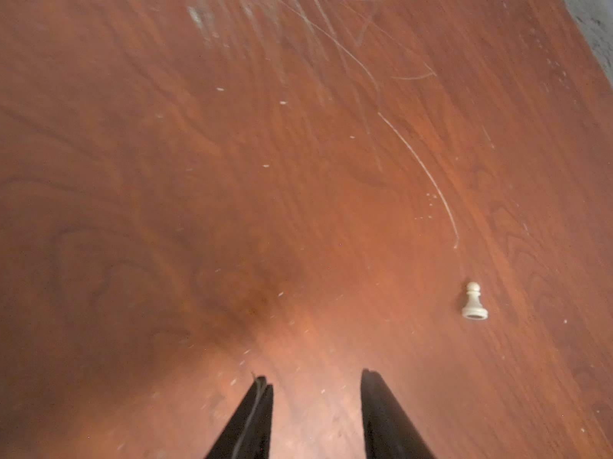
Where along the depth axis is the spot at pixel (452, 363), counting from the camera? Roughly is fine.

The spot at pixel (452, 363) has a depth from the camera of 18 centimetres.

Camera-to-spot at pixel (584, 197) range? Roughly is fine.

The spot at pixel (584, 197) lies at roughly 22 centimetres from the camera.

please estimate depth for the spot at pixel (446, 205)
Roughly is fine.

The camera is separated from the spot at pixel (446, 205) by 19 centimetres.

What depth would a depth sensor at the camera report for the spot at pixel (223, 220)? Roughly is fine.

From the lens, the spot at pixel (223, 220) is about 17 centimetres away.

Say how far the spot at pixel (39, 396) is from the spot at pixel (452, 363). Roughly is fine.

The 3D distance between the spot at pixel (39, 396) and the spot at pixel (452, 363) comes to 25 centimetres.

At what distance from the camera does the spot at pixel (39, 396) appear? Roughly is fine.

The image puts the spot at pixel (39, 396) at a depth of 15 centimetres.

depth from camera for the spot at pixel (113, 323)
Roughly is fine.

In this image, the depth of the spot at pixel (113, 323) is roughly 16 centimetres.

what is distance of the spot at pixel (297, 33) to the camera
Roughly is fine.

From where the picture was taken, the spot at pixel (297, 33) is about 20 centimetres away.

